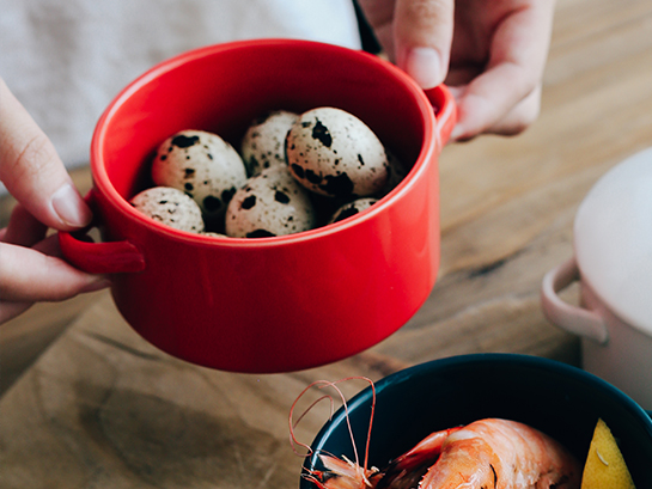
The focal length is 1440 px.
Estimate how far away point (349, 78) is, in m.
0.489
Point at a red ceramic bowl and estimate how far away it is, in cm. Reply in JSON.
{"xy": [268, 271], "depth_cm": 42.8}
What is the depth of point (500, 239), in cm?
60.9
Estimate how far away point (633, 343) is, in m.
0.487
